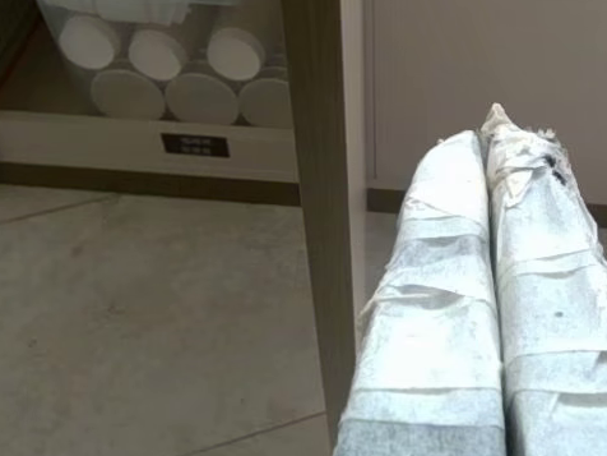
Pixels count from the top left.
The picture puts pixel (212,83) at a depth of 0.889 m.
As far as I can tell, pixel (272,236) is 0.951 m from the camera.
Behind pixel (443,28), at a greater camera distance, sits pixel (276,322), by 0.144 m.
